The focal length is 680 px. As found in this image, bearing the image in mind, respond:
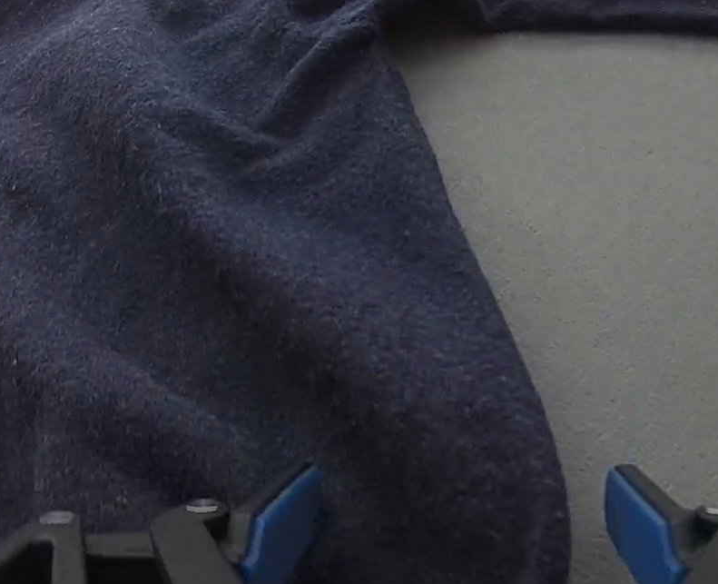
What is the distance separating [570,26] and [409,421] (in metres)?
0.23

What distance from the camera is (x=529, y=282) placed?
0.703 feet

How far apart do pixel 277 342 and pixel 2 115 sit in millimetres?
246

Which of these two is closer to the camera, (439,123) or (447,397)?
(447,397)

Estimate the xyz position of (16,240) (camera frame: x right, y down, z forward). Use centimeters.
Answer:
(-14.0, -2.1, 25.1)

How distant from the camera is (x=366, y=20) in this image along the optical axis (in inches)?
10.75

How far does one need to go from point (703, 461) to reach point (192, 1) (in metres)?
0.33

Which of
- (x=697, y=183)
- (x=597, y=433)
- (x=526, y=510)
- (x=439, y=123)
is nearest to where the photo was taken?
(x=526, y=510)

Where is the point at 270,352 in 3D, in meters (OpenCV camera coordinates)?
(-0.023, 0.016, 0.178)

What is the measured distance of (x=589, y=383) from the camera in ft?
0.62

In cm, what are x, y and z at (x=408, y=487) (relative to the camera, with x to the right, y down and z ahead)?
(1.0, 4.3, 14.7)

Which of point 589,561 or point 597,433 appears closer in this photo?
point 589,561

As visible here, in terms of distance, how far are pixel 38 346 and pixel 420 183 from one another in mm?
128

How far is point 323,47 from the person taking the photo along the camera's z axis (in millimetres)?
271

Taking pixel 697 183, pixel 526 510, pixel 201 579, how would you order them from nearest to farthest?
pixel 201 579 → pixel 526 510 → pixel 697 183

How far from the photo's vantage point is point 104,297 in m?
0.22

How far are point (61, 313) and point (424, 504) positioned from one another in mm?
127

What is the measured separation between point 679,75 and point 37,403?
0.28 m

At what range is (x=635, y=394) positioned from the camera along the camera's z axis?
184mm

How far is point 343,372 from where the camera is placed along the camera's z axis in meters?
0.16

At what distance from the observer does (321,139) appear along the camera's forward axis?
0.829ft

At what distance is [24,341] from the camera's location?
0.18m
